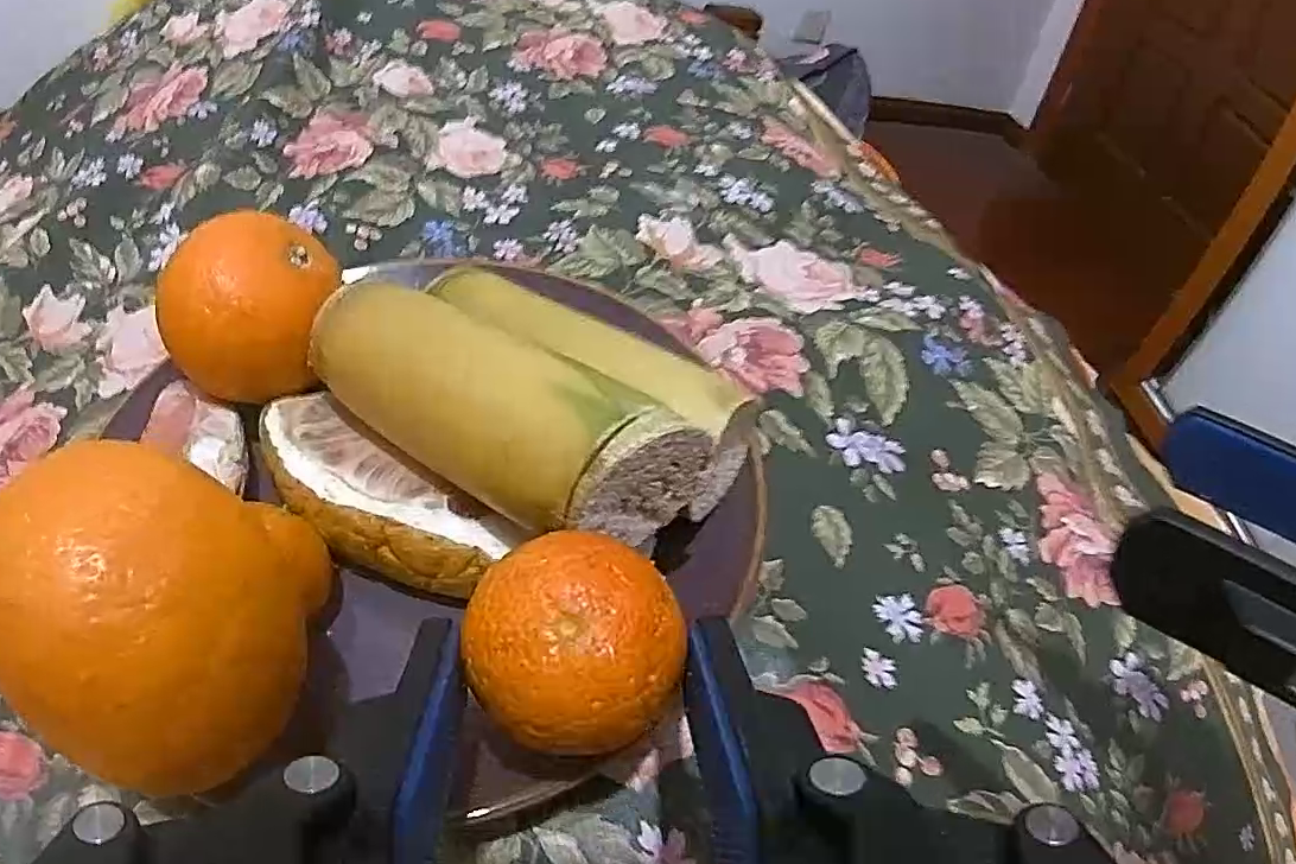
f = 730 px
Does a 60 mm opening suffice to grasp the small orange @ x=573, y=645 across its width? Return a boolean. True
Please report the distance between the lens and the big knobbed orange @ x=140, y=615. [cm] Roughly 9.0 cm.
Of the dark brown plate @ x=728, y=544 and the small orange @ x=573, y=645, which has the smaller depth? The small orange.
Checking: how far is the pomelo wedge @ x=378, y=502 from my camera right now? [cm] Roughly 16.3 cm.
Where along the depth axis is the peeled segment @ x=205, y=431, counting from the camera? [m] Roughly 0.185 m.
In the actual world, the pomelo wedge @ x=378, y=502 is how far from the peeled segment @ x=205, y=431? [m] Roughly 0.065 m.
